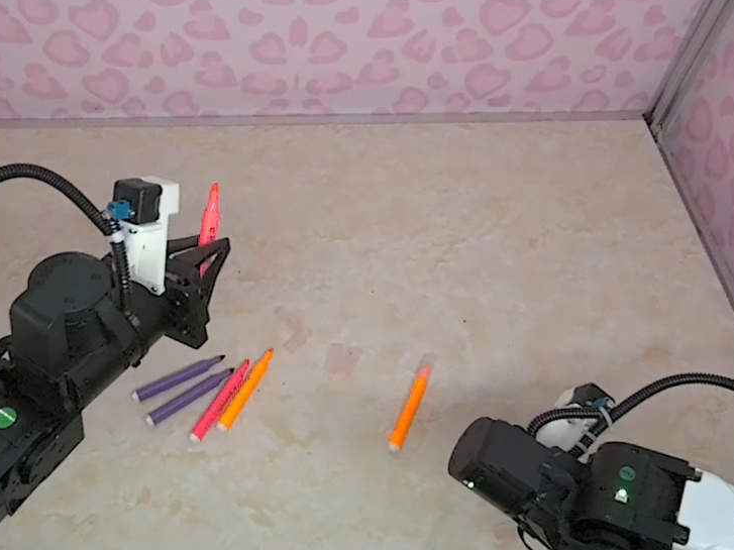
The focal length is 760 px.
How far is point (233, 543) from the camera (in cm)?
83.0
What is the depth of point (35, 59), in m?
1.173
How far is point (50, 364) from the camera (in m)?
0.520
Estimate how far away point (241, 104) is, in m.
1.246
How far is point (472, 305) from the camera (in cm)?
101.9
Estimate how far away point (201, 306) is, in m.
0.660
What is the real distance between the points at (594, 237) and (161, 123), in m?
0.689
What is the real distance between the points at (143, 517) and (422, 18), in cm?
77.5
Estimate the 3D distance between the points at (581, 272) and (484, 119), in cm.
32.1
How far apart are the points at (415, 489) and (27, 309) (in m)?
0.552
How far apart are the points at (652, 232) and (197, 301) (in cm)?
78.4
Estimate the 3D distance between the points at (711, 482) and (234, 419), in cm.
52.0
